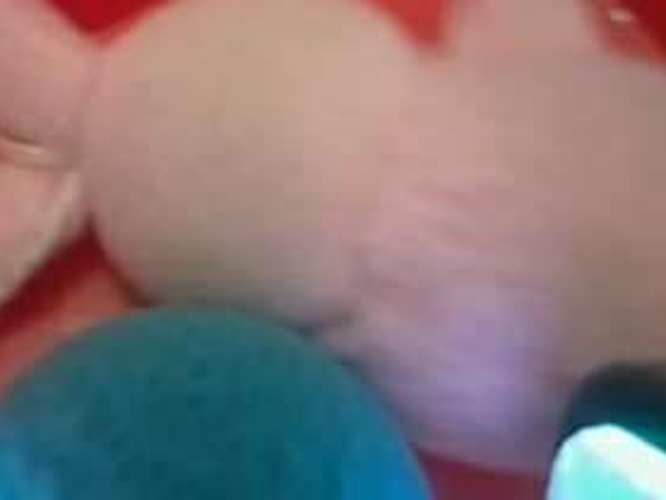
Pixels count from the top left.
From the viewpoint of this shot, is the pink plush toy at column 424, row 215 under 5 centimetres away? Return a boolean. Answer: False
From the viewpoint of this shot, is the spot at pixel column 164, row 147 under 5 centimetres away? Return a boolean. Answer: False
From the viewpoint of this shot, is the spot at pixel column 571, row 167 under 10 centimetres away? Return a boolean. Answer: True
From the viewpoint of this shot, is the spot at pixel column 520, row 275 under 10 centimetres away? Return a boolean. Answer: True
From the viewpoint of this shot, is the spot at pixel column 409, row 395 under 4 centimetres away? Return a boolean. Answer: False
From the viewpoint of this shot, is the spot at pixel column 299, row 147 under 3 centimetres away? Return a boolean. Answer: False
